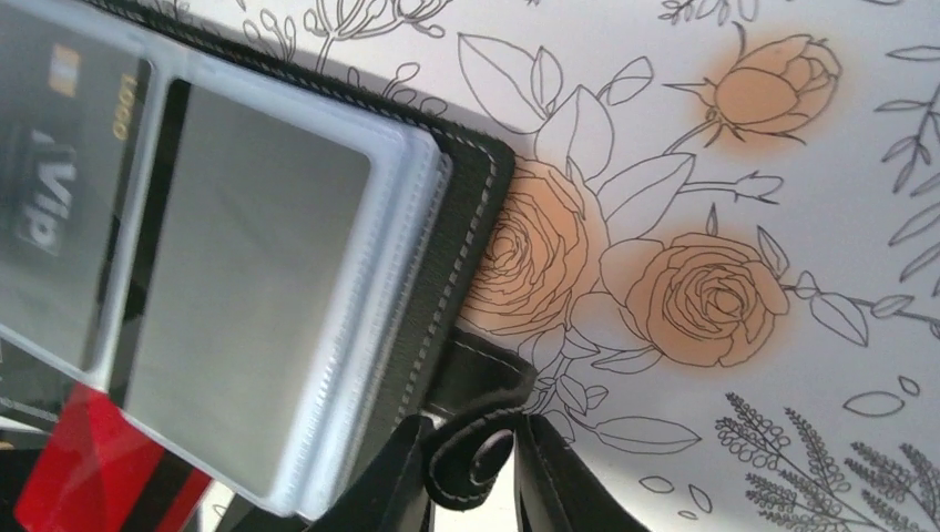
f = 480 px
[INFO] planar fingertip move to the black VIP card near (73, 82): left: 10.3 centimetres / up: 6.3 centimetres
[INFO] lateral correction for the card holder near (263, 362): left
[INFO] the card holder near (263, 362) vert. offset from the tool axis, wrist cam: up: 0.6 centimetres
